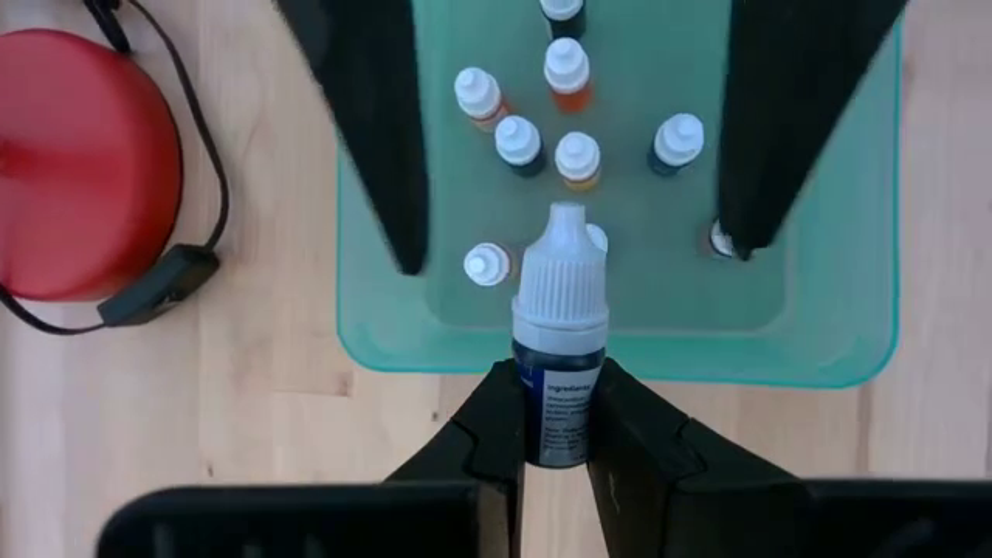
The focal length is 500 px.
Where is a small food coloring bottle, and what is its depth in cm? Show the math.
Location: (484, 106)
Endpoints: (465, 113), (495, 82)
Apparent span = √((495 - 465)² + (113 - 82)²) = 43 px
Physical span ≈ 1.7 cm
Distance = focal length · physical span / apparent span = 500 · 1.7 / 43 = 19.8 cm
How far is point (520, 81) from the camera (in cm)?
24.1
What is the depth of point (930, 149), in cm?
20.5
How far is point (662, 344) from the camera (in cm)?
23.2
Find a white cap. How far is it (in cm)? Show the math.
Location: (566, 61)
Endpoints: (544, 65), (588, 65)
Apparent span = 588 - 544 = 44 px
Physical span ≈ 1.7 cm
Distance = focal length · physical span / apparent span = 500 · 1.7 / 44 = 19.3 cm
